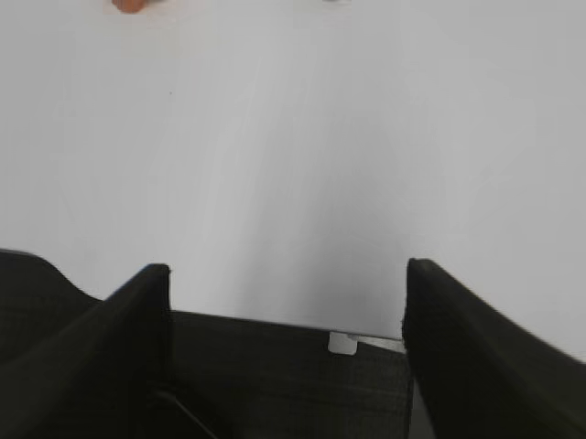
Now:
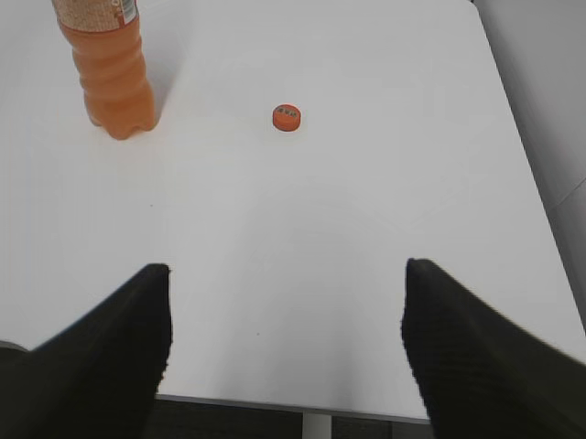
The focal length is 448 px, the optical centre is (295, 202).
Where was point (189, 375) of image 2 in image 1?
[209, 292]
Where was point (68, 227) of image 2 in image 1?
[76, 122]
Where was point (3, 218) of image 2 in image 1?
[6, 109]
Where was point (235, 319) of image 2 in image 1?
[259, 236]
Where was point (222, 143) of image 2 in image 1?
[250, 20]
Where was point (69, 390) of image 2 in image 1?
on the gripper
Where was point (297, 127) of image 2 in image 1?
[342, 0]
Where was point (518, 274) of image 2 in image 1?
out of view
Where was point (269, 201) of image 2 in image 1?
[303, 98]
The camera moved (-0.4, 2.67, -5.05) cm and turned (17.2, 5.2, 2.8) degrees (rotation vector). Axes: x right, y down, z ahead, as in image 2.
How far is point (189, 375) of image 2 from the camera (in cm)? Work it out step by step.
Same point in image 1: (209, 292)
Lens distortion: small
With the camera's turn undone = (209, 292) rotated by (-17.2, -5.2, -2.8) degrees = (161, 456)
Shift in y = 456 - 375 = 81 px
Pixels from centre = 456 - 202 = 254 px
Depth = (focal length * move down - pixels from centre * move ahead) / shift = (448 * 2.67 - 254 * (-5.05)) / 81 = (1196.16 - (-1282.7)) / 81 = 2478.86 / 81 = 30.6 cm
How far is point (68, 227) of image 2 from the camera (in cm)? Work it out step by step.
Same point in image 1: (76, 122)
Lens distortion: small
With the camera's turn undone = (76, 122) rotated by (-17.2, -5.2, -2.8) degrees = (24, 269)
Shift in x = 24 - 68 = -44 px
Pixels from centre = 24 - 295 = -271 px
Depth = (focal length * move right - pixels from centre * move ahead) / shift = (448 * (-0.4) - (-271) * (-5.05)) / (-44) = (-179.2 - 1368.55) / (-44) = -1547.75 / (-44) = 35.2 cm
